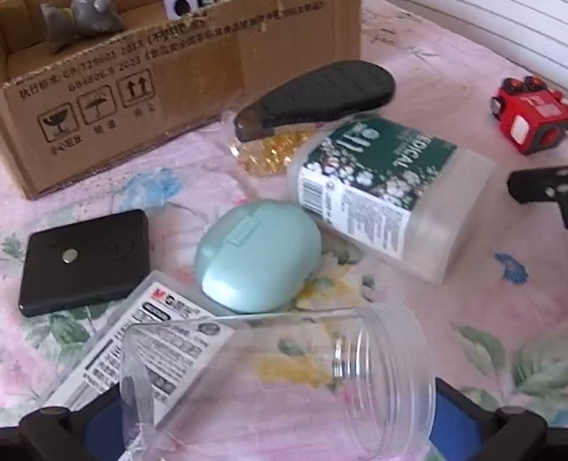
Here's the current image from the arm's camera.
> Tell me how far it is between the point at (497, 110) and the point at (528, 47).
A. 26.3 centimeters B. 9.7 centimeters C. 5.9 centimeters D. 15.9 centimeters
A
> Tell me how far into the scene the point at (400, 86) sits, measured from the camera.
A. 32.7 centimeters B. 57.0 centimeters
A
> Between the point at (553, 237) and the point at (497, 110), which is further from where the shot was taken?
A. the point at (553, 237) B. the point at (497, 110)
B
